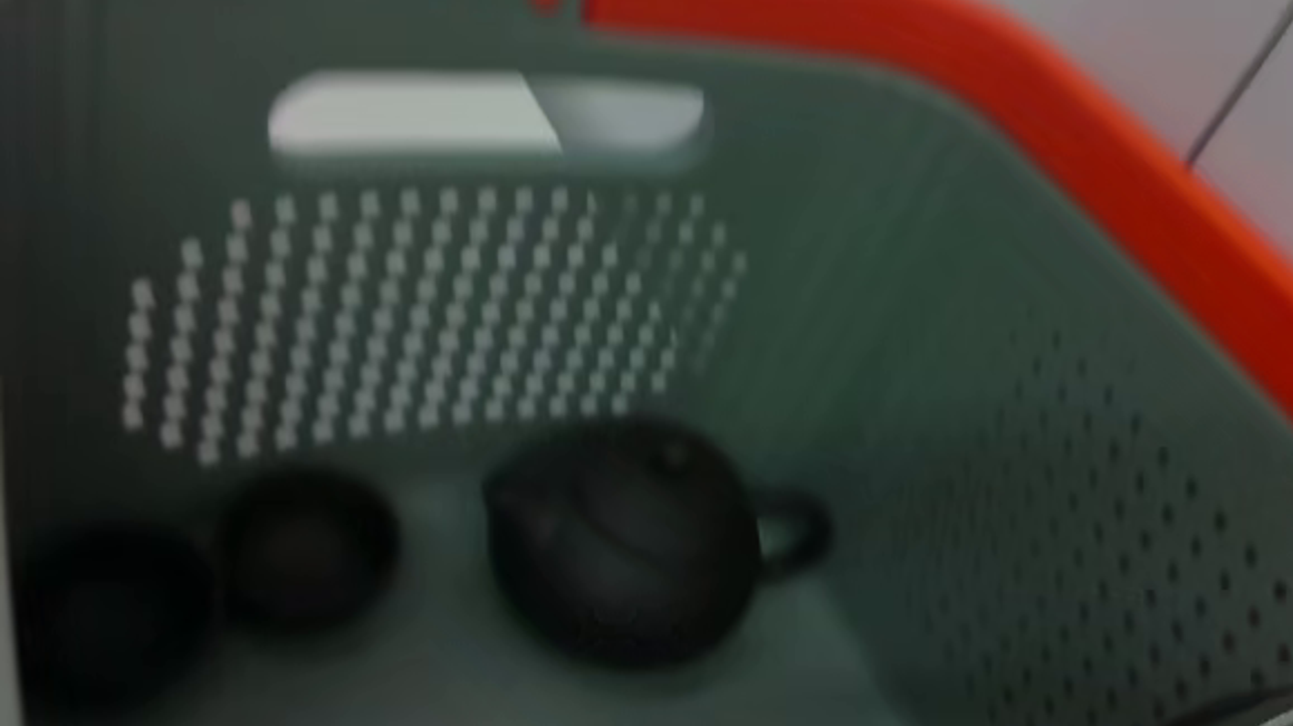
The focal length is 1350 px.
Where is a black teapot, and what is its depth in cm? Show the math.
Pixel: (637, 539)
Endpoints: (495, 574), (756, 520)
Span in the image = √((756 - 495)² + (574 - 520)²) = 267 px
Actual span ≈ 7.4 cm
Distance from the camera = focal length × actual span / span in the image = 1350 × 7.4 / 267 = 37.4 cm
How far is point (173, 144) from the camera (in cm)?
29.0
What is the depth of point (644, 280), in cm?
39.0
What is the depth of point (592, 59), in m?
0.327
